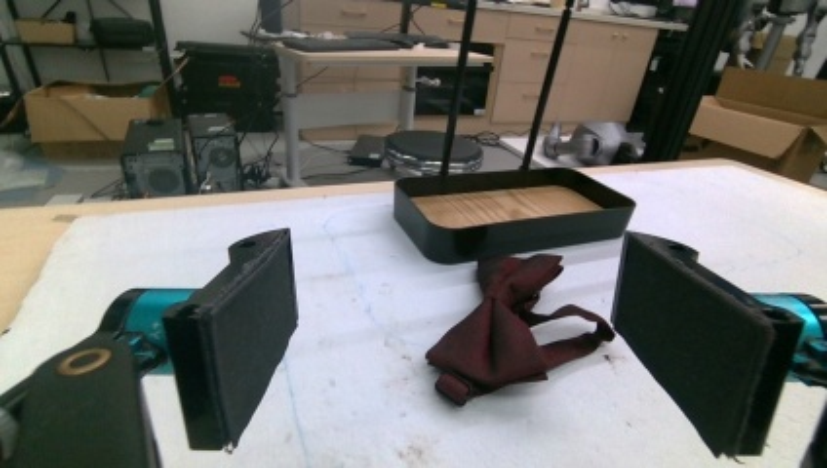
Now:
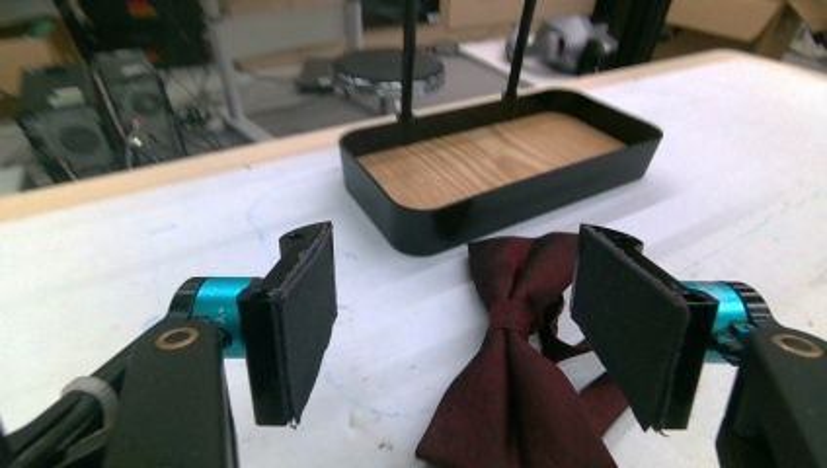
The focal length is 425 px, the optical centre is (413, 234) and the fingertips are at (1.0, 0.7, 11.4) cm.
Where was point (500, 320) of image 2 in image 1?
[490, 294]
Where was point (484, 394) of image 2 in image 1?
[473, 330]
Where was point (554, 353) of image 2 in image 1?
[528, 319]
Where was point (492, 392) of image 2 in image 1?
[478, 329]
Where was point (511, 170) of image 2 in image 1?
[518, 219]
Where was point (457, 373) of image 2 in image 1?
[457, 322]
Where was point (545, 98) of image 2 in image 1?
[551, 173]
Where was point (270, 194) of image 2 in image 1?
[339, 214]
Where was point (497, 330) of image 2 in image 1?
[487, 298]
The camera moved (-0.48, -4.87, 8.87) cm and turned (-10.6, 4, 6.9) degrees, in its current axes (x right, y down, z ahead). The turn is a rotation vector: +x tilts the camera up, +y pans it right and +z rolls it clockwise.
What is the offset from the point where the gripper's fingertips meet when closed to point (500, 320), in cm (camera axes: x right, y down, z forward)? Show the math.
Same point in image 1: (490, 294)
Lens distortion: small
Without the rotation = (490, 294) rotated by (10.6, -4, -6.9) degrees = (461, 207)
Disparity in y = 207 - 320 = -113 px
Pixels from centre = 207 - 234 = -27 px
Depth = (focal length * move down - pixels from centre * move ahead) / disparity = (425 * (-4.87) - (-27) * 8.87) / (-113) = (-2069.75 - (-239.49)) / (-113) = -1830.26 / (-113) = 16.2 cm
Right of the camera = (x - centre x) * depth / focal length = (500 - 413) * 16.2 / 425 = 3.3 cm
Down from the camera = (y - centre y) * depth / focal length = (320 - 234) * 16.2 / 425 = 3.3 cm
Offset = (right, down, depth) - fingertips = (3.3, 3.3, 16.2) - (1.0, 0.7, 11.4) = (2.3, 2.6, 4.8) cm
If I closed now, would that point be between the fingertips? no
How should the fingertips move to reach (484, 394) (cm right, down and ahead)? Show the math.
Same point in image 1: (473, 330)
Lens distortion: small
Without the rotation = (473, 330) rotated by (10.6, -4, -6.9) degrees = (448, 244)
Disparity in y = 244 - 394 = -150 px
Pixels from centre = 244 - 234 = 10 px
Depth = (focal length * move down - pixels from centre * move ahead) / disparity = (425 * (-4.87) - 10 * 8.87) / (-150) = (-2069.75 - 88.7) / (-150) = -2158.45 / (-150) = 14.4 cm
Right of the camera = (x - centre x) * depth / focal length = (484 - 413) * 14.4 / 425 = 2.4 cm
Down from the camera = (y - centre y) * depth / focal length = (394 - 234) * 14.4 / 425 = 5.4 cm
Offset = (right, down, depth) - fingertips = (2.4, 5.4, 14.4) - (1.0, 0.7, 11.4) = (1.4, 4.7, 3.0) cm
If I closed now, would that point be between the fingertips? no
